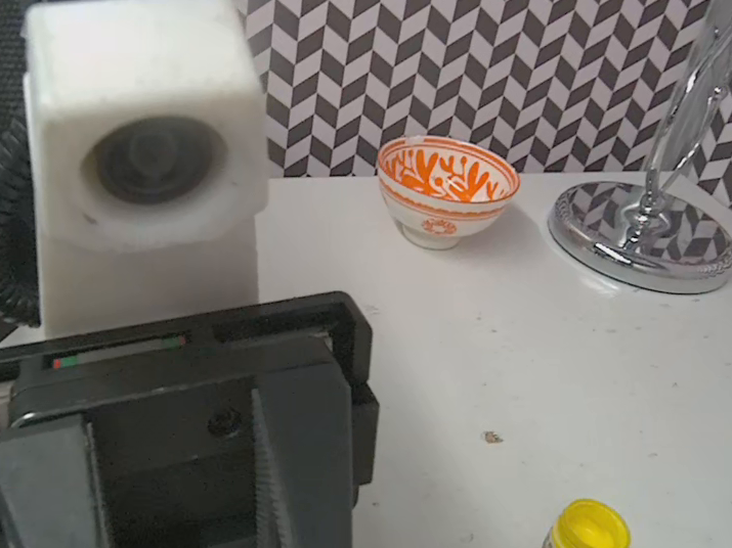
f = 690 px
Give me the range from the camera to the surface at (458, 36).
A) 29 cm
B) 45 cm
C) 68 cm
C

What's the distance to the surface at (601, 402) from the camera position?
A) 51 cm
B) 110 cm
A

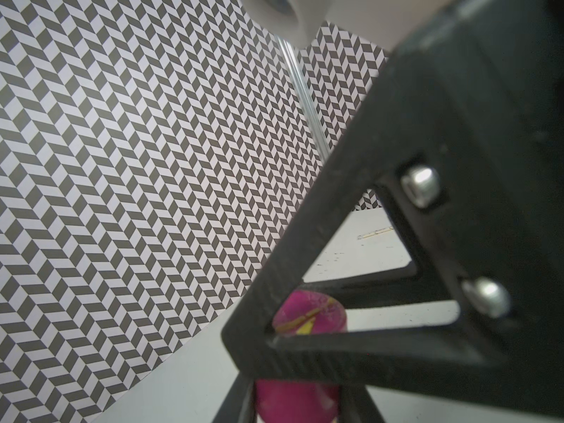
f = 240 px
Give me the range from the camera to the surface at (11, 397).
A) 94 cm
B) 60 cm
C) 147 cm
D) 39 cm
D

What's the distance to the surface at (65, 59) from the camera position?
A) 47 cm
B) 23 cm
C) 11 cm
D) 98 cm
A

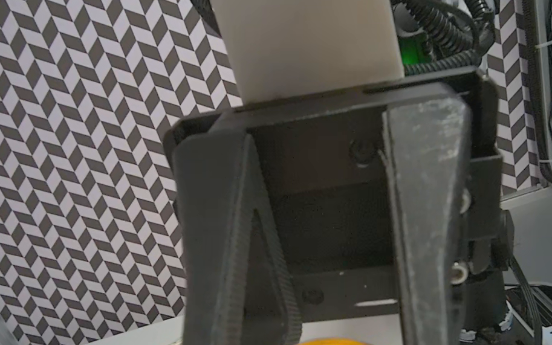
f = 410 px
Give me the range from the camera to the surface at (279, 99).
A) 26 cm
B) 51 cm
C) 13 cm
C

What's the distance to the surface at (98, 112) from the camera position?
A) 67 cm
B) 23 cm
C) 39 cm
A

